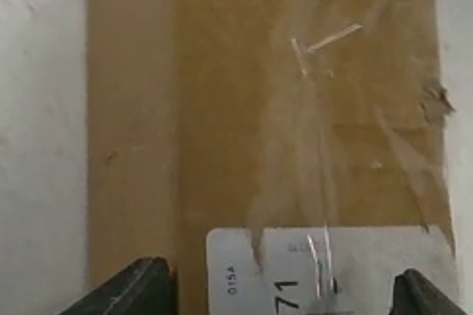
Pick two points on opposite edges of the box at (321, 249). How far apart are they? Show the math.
True size ≈ 9.4 cm
Edge pixels: (90, 252), (450, 248)
Size in pixels = sqrt((450 - 90)^2 + (252 - 248)^2) = 360 px
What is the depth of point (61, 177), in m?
0.210
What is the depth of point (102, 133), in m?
0.199
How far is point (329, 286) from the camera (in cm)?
16.5
